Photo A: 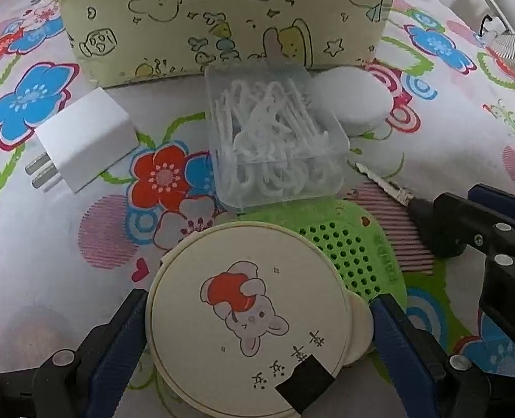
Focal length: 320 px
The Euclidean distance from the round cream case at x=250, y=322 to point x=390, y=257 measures 0.071 meters.
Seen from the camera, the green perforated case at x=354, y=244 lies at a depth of 0.138 meters.
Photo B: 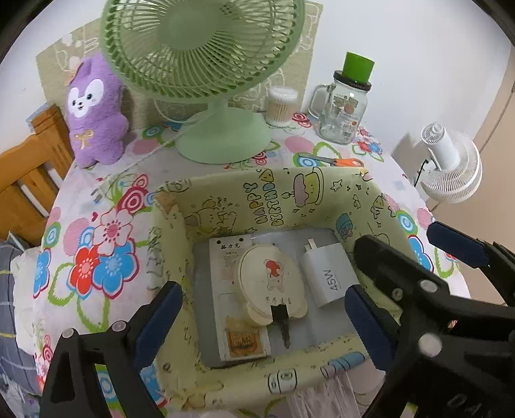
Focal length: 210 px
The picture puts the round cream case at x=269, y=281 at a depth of 0.177 meters.
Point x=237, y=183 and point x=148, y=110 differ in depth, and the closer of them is point x=237, y=183.
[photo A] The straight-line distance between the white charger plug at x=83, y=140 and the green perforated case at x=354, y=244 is 0.138 meters.
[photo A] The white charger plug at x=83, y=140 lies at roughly 0.138 meters from the camera.
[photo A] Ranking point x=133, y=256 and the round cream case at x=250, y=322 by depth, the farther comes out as point x=133, y=256.
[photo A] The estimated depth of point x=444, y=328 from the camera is 0.127 meters.
